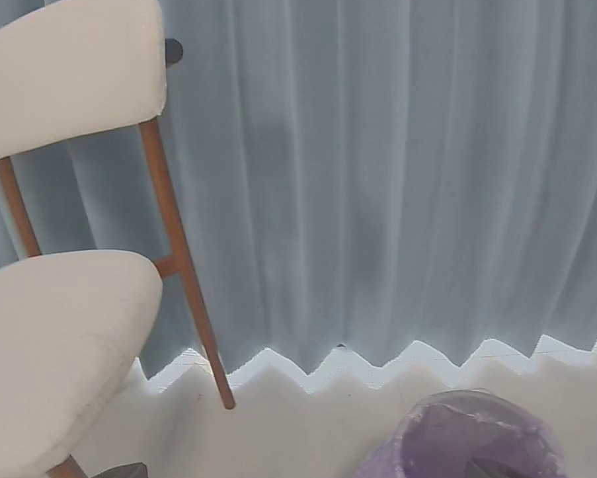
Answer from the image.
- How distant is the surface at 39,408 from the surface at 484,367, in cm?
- Approx. 92.7 centimeters.
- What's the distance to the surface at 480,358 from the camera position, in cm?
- Approx. 82.1 centimeters.
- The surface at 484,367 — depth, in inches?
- Approx. 31.0 inches.
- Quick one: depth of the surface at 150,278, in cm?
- Approx. 41.3 centimeters.
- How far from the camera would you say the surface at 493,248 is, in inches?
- Approx. 24.7 inches.
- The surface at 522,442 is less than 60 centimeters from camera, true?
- Yes.
